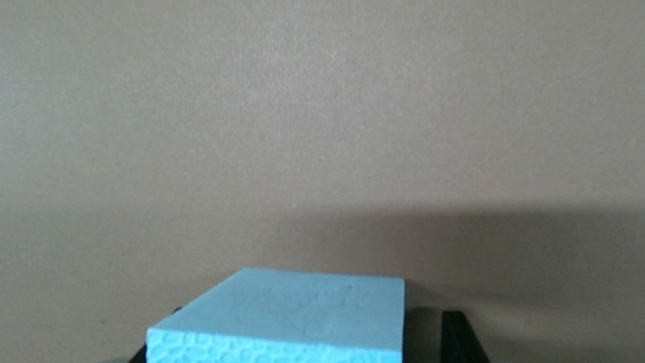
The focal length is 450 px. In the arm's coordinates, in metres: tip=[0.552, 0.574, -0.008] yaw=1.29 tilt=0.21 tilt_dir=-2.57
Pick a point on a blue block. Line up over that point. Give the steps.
Blue block: at (288, 348)
Going straight down, the gripper lands at: (324, 322)
Error right in the image ≈ 0.006 m (measured parallel to the ground, though from here the point appears left of the landing spot)
Error up in the image ≈ 0.016 m (measured parallel to the ground, though from here the point appears below the landing spot)
Image right, in the arm's axes = (cos(yaw), sin(yaw)) = (cos(1.29), sin(1.29)) = (0.277, 0.961)
Image up, in the arm's axes = (-sin(yaw), cos(yaw)) = (-0.961, 0.277)
Move = error right × image right + error up × image up = 0.006 × (0.277, 0.961) + 0.016 × (-0.961, 0.277) = (-0.014, 0.010) m
Goal = tip + move = (0.552, 0.574) + (-0.014, 0.010) = (0.538, 0.584) m
Distance to move = √((-0.014)² + 0.010²) = 0.017 m
Lined up before the move (within 0.02 m)? 0.017 < 0.02, so yes
